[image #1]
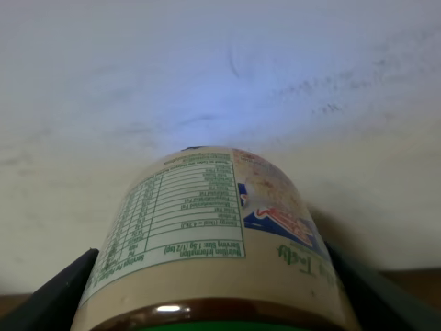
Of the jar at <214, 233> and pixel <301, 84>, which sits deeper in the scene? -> pixel <301, 84>
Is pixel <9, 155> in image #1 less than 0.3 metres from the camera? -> yep
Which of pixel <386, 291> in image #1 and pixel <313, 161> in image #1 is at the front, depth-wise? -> pixel <386, 291> in image #1
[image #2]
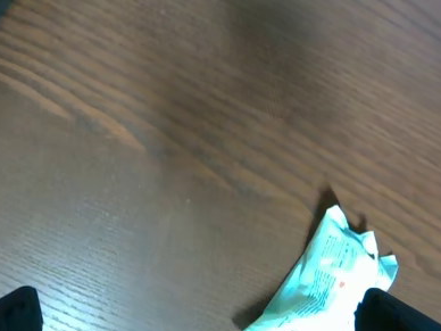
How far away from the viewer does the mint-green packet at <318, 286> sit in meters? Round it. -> about 0.27 metres
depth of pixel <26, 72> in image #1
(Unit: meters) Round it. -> about 0.17 metres
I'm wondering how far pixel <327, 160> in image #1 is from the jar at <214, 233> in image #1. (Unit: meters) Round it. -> about 0.13 metres
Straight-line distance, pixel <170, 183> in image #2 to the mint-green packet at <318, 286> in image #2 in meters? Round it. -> about 0.13 metres
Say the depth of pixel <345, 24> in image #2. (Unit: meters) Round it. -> about 0.33 metres
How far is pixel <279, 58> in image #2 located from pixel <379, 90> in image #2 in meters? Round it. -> about 0.09 metres
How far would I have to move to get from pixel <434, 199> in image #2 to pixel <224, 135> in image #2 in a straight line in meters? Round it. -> about 0.19 metres
